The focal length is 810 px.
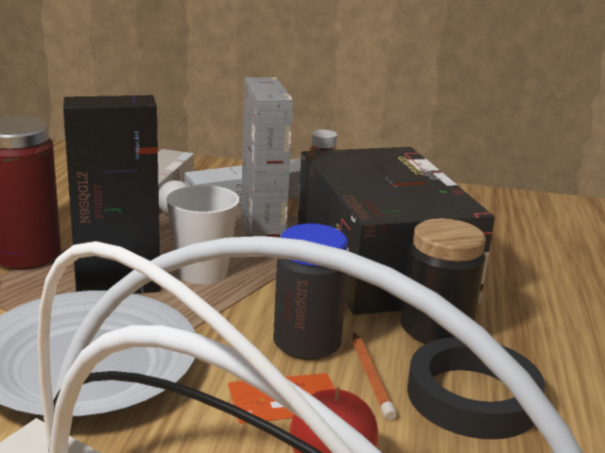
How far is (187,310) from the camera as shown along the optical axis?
2.501ft

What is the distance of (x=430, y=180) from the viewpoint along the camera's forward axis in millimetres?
846

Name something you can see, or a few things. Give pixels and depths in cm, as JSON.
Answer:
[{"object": "jar", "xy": [445, 272], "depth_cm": 69.8}]

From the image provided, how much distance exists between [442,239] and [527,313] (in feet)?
0.52

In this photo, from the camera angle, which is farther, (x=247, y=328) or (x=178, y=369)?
(x=247, y=328)

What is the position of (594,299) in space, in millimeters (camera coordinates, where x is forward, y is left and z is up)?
(835, -297, -75)

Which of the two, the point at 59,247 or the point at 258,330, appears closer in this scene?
the point at 258,330

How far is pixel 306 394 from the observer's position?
33.3 centimetres

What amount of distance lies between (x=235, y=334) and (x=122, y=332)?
78 mm

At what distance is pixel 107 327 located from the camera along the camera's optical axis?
0.72m

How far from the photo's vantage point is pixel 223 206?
32.70 inches

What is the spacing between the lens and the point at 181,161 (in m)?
1.03

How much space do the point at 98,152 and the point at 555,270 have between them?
0.50 metres

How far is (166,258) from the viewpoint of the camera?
478mm

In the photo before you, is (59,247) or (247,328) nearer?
(247,328)

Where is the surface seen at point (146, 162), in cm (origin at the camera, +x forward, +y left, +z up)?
(73.2, 14.3, 5.8)

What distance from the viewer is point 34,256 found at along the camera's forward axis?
0.81 meters

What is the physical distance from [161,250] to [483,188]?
0.47 meters
